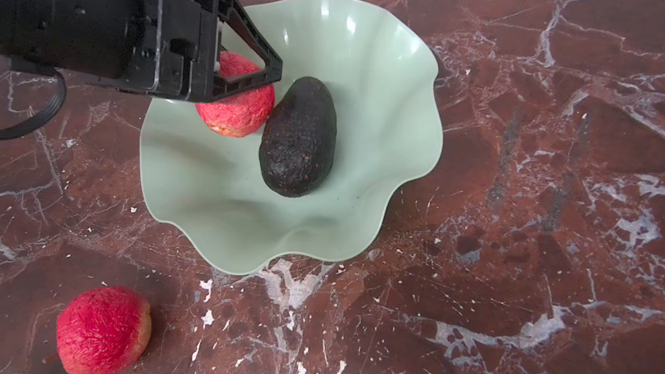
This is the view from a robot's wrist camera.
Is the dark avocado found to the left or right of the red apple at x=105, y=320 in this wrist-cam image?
Right.
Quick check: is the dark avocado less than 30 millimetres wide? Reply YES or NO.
NO.
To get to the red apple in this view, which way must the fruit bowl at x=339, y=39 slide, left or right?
Left.
